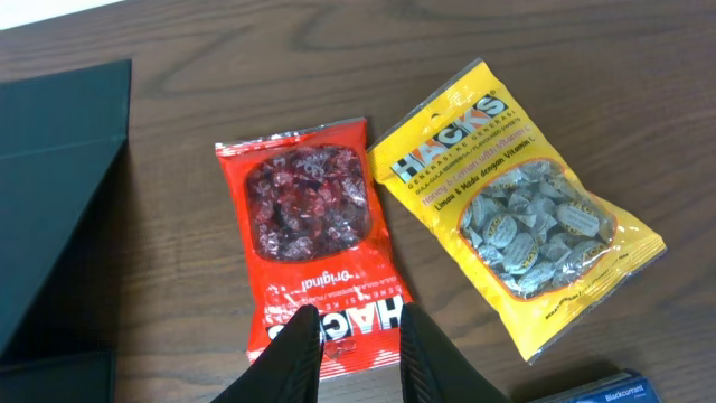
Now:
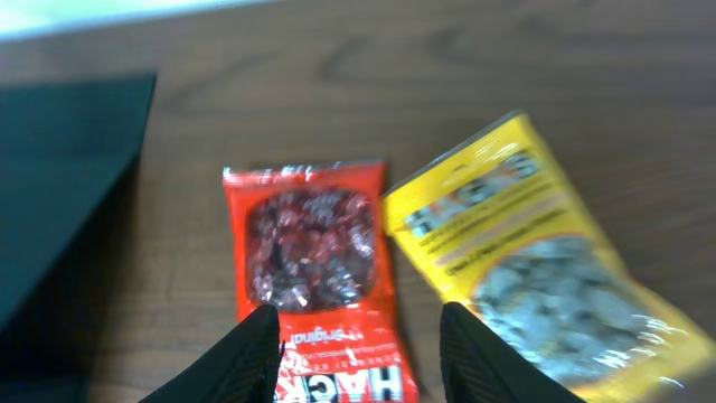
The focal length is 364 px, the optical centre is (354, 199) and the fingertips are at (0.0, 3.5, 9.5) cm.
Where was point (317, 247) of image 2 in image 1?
[314, 202]
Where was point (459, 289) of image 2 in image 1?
[448, 221]
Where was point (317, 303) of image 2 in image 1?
[321, 250]
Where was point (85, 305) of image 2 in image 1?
[98, 288]
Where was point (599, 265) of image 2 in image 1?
[567, 185]
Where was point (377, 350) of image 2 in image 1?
[381, 284]
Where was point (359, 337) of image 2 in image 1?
[363, 275]
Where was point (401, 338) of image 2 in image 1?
[399, 273]
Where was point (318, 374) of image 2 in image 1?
[330, 313]
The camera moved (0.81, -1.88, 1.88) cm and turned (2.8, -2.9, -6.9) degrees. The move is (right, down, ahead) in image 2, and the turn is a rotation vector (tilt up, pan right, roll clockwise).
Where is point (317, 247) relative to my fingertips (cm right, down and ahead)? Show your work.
Same point in image 1: (314, 202)
Lens distortion: small
Corrected for the turn = (314, 202) rotated by (-2.8, 2.9, 6.9) degrees = (331, 216)
Disparity in y = 216 − 247 = -31 px
Pixels from centre = 216 − 199 = 17 px
Depth = (focal length × move down − pixels from centre × move ahead) / disparity = (364 × (-1.88) − 17 × 1.88) / (-31) = (-684.32 − 31.96) / (-31) = -716.28 / (-31) = 23.1 cm
Right of the camera = (x − centre x) × depth / focal length = (317 − 354) × 23.1 / 364 = -2.3 cm
Down from the camera = (y − centre y) × depth / focal length = (247 − 199) × 23.1 / 364 = 3.0 cm
Offset = (right, down, depth) − fingertips = (-2.3, 3.0, 23.1) − (0.0, 3.5, 9.5) = (-2.3, -0.5, 13.6) cm
Would the fingertips close on that exact spot? no
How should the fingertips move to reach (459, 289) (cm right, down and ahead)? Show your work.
Same point in image 1: (448, 221)
Lens distortion: small
Corrected for the turn = (448, 221) rotated by (-2.8, 2.9, 6.9) degrees = (464, 252)
Disparity in y = 252 − 289 = -37 px
Pixels from centre = 252 − 199 = 53 px
Depth = (focal length × move down − pixels from centre × move ahead) / disparity = (364 × (-1.88) − 53 × 1.88) / (-37) = (-684.32 − 99.64) / (-37) = -783.96 / (-37) = 21.2 cm
Right of the camera = (x − centre x) × depth / focal length = (459 − 354) × 21.2 / 364 = 6.1 cm
Down from the camera = (y − centre y) × depth / focal length = (289 − 199) × 21.2 / 364 = 5.2 cm
Offset = (right, down, depth) − fingertips = (6.1, 5.2, 21.2) − (0.0, 3.5, 9.5) = (6.1, 1.7, 11.7) cm
Would the fingertips close on that exact spot? no
